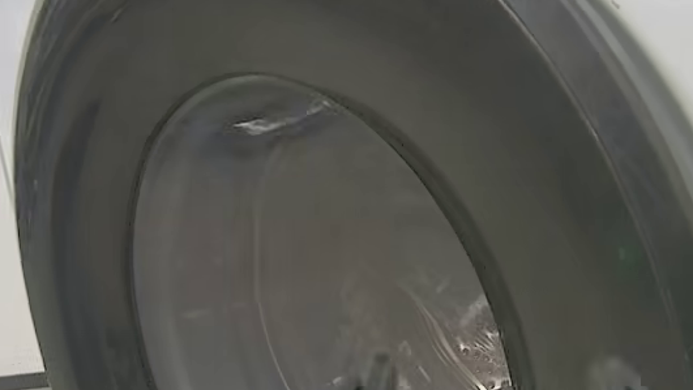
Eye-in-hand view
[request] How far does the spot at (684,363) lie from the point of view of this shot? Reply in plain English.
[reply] 0.154 metres.
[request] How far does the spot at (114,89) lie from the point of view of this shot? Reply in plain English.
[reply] 0.350 metres.
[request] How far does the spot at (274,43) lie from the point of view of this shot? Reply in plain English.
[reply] 0.265 metres.
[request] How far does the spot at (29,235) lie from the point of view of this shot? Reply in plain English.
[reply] 0.423 metres.
